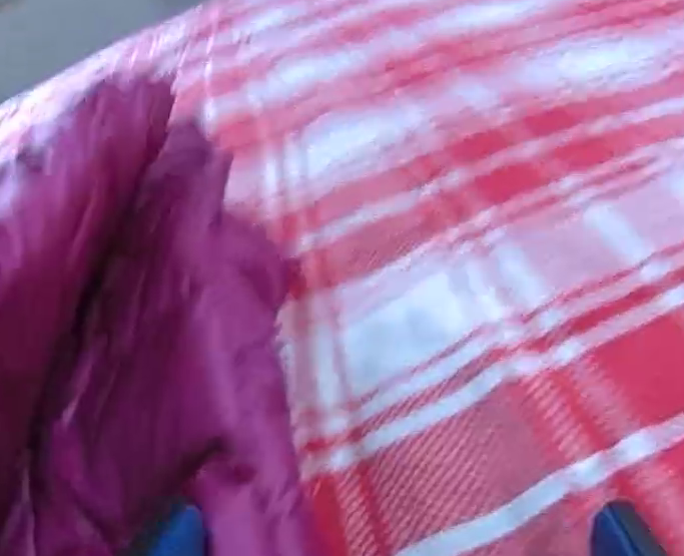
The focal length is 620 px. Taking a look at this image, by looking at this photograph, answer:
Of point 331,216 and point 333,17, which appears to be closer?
point 331,216

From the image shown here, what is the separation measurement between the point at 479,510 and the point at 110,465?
9.0 centimetres

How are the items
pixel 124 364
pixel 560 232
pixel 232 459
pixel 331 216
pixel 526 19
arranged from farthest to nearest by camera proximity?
pixel 526 19 → pixel 331 216 → pixel 560 232 → pixel 124 364 → pixel 232 459

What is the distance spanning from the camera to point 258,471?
12.8 centimetres

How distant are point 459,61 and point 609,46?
0.337ft

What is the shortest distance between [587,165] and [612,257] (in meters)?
0.066

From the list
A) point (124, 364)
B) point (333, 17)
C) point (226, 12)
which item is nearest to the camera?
point (124, 364)

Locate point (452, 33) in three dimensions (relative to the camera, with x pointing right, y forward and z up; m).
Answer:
(0.083, 0.452, 0.194)

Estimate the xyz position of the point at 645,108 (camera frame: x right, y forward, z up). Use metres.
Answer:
(0.148, 0.270, 0.088)

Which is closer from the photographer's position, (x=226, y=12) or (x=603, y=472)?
(x=603, y=472)

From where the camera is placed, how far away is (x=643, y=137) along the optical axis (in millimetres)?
250

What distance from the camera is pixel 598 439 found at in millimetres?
143

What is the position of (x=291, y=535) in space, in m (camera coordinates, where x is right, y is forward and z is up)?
(-0.011, 0.122, -0.054)

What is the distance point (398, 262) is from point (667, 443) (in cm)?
12.5

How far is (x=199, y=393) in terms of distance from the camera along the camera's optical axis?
0.445ft

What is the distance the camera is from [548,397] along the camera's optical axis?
160mm

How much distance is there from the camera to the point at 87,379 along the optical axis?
15.2 centimetres

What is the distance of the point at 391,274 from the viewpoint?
23.0cm

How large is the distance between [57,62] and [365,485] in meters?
2.244

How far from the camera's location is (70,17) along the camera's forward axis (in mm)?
1883

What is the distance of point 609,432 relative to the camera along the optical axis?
14.4cm

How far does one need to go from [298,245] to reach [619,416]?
0.527ft

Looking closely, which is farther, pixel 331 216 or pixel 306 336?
pixel 331 216
